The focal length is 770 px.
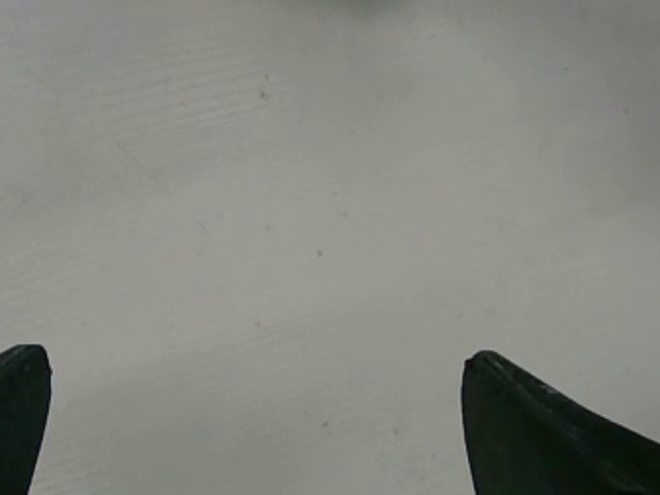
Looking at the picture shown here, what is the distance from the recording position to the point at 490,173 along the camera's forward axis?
356 mm

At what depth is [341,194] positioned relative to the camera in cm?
32.2

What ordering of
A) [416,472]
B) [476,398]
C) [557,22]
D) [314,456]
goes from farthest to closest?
[557,22] → [416,472] → [314,456] → [476,398]

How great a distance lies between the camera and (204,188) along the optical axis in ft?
0.969

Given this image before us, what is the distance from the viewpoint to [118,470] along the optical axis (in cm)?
28.3

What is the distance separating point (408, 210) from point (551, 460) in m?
0.240

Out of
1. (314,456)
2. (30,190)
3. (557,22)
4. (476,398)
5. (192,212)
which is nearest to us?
(476,398)

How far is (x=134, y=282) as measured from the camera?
0.284 m

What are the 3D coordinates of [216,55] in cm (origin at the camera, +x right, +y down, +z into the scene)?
(-4.4, -7.4, 29.6)

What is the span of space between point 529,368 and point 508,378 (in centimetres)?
25.6

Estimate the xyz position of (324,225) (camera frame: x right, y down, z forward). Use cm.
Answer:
(-0.3, -0.9, 31.9)

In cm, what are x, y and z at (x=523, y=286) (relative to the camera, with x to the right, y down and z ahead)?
(9.1, 1.9, 36.7)

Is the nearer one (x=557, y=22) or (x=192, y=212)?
(x=192, y=212)

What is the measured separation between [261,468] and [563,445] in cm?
23.0

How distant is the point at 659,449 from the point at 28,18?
9.71 inches

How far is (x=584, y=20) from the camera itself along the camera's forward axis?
37.7 centimetres

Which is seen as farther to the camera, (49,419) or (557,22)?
(557,22)

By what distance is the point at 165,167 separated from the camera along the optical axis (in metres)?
0.288

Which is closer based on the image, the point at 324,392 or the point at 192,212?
the point at 192,212

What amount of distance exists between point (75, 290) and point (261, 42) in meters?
0.121

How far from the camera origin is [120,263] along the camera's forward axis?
0.923ft

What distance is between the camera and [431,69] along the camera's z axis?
34.0 cm

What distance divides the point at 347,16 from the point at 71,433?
0.652 feet
